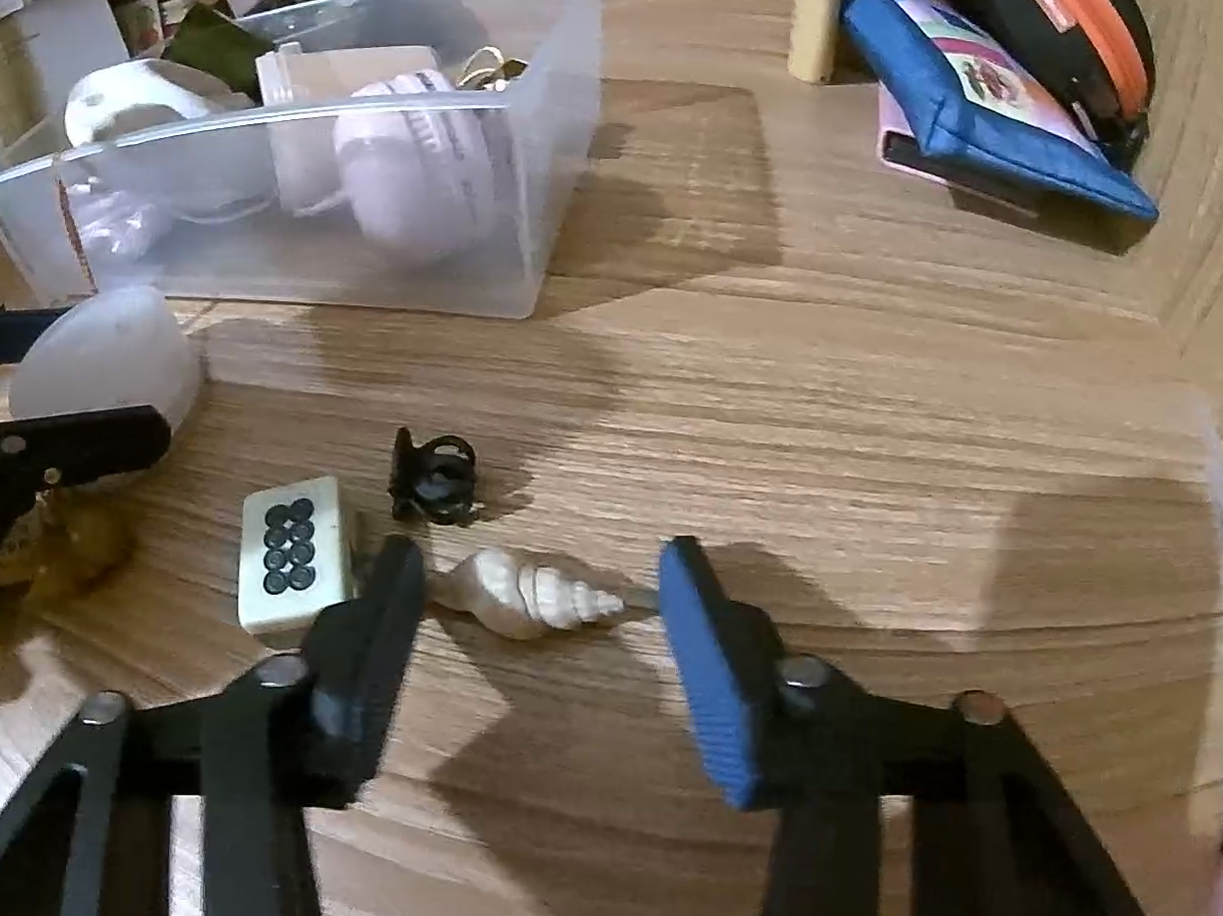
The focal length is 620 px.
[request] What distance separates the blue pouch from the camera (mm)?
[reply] roughly 164mm
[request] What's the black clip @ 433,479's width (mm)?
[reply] roughly 20mm
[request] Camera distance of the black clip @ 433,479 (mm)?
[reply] roughly 137mm
